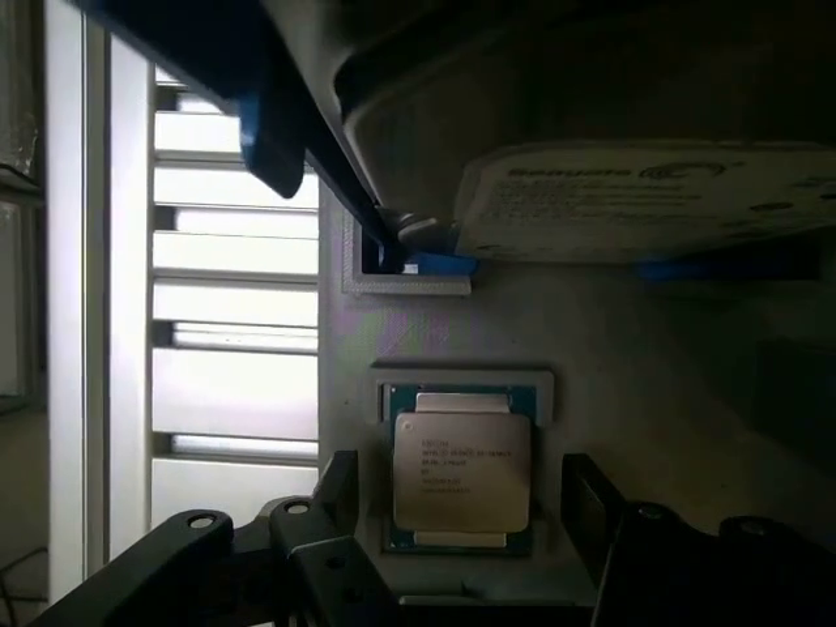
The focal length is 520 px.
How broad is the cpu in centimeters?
4.3
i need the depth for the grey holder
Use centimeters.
16.1
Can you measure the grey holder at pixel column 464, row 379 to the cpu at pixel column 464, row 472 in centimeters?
2.8
